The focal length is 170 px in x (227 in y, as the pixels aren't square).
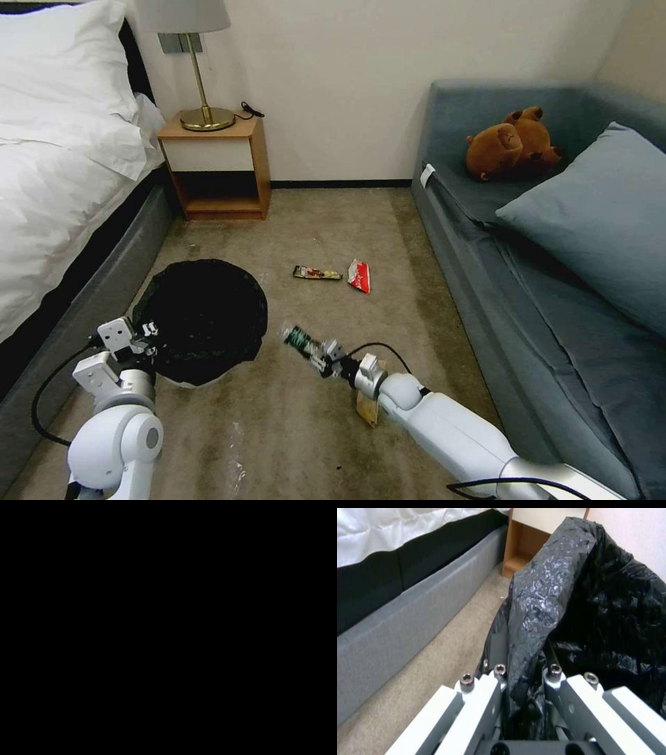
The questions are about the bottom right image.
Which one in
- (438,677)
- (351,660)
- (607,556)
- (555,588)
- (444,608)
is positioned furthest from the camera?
(444,608)

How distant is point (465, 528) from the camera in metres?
0.722

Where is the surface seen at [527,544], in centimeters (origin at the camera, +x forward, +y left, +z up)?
(125.4, -19.2, 48.5)

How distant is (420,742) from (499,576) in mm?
1077

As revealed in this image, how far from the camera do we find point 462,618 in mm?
782

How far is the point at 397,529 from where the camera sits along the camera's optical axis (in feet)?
1.226

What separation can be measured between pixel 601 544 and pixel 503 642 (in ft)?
0.398

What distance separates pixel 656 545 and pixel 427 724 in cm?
142.3

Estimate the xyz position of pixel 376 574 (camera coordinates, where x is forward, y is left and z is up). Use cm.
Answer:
(41.3, 30.9, 10.5)

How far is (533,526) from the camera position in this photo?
91.6cm

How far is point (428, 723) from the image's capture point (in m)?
0.070

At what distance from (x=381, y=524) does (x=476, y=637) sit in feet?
1.491

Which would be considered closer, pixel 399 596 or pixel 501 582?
pixel 399 596

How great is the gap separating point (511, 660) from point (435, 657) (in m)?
0.586

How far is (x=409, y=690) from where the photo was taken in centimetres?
53.0

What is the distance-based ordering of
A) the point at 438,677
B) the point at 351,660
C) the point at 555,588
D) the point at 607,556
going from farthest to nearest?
the point at 438,677 → the point at 351,660 → the point at 607,556 → the point at 555,588

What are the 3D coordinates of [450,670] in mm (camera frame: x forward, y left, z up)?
(603, 184, -106)

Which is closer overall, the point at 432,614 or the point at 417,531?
the point at 417,531

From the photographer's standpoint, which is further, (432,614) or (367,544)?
(432,614)

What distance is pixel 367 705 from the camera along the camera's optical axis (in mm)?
476

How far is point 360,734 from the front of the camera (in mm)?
434

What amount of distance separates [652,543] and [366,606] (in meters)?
1.445

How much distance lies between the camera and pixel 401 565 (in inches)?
18.60
